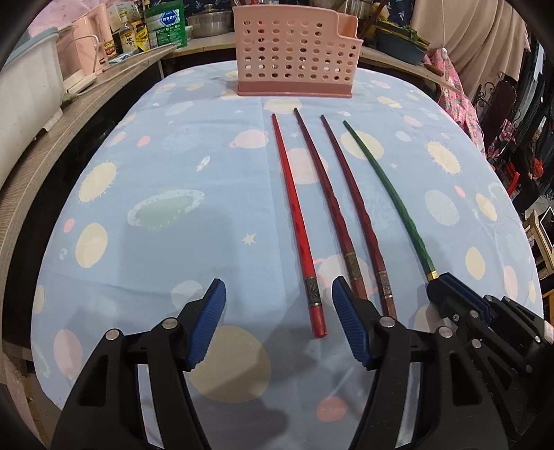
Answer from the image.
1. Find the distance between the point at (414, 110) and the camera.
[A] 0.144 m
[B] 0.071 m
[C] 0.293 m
[C] 0.293 m
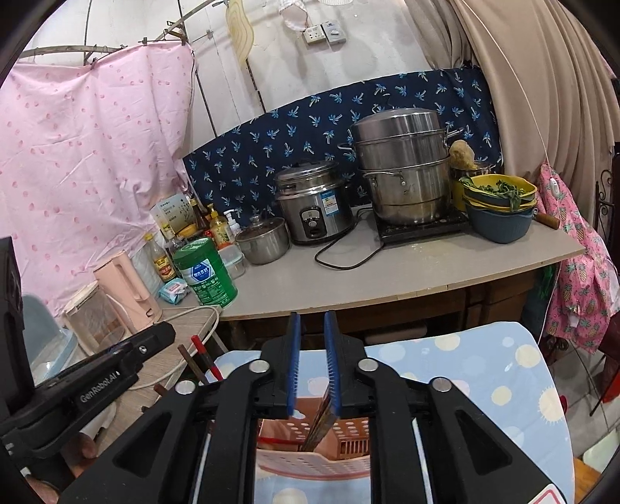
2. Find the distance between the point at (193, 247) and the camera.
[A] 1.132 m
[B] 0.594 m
[B] 0.594 m
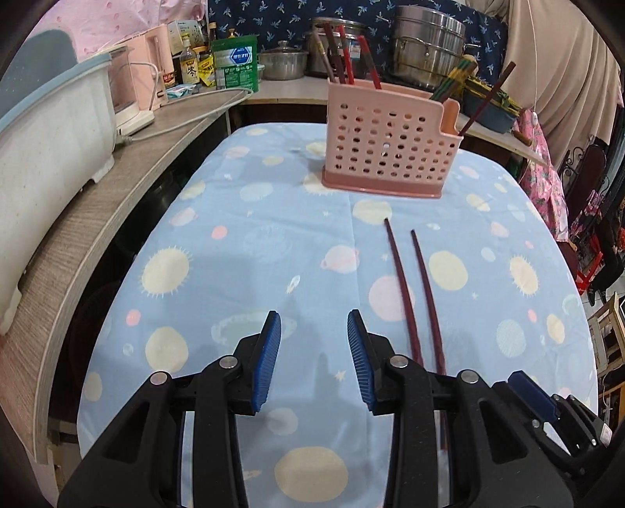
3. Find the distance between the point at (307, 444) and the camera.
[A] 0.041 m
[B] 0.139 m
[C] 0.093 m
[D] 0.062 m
[B] 0.139 m
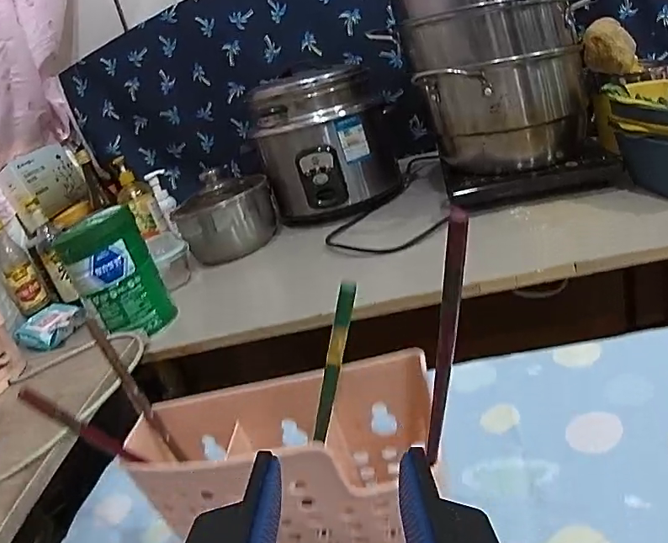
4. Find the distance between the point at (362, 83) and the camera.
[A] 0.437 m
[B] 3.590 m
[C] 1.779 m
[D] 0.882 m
[D] 0.882 m
